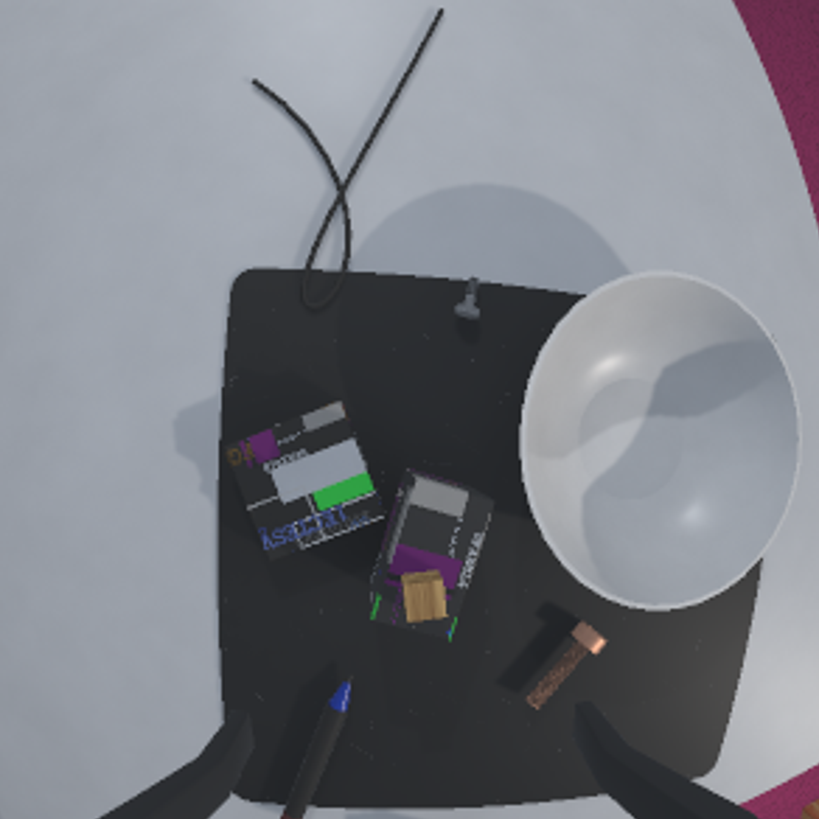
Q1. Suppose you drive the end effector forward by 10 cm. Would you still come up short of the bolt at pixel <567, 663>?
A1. Yes.

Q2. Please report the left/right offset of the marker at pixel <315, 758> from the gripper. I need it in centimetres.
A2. 6.2 cm left.

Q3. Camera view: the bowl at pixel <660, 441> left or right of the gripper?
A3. Right.

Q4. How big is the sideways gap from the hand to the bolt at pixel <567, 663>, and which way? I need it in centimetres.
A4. 10.3 cm right.

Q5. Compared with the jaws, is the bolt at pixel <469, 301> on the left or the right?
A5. Right.

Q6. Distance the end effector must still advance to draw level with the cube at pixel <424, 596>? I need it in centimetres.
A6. 11.9 cm.

